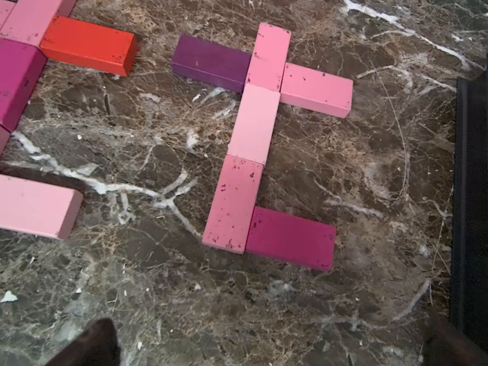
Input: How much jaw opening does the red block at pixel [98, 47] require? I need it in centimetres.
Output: 3.2 centimetres
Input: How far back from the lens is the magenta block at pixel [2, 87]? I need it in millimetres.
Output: 209 millimetres
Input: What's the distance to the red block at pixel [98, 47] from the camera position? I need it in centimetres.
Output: 23.1 centimetres
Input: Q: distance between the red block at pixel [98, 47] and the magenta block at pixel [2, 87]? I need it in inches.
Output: 2.6 inches
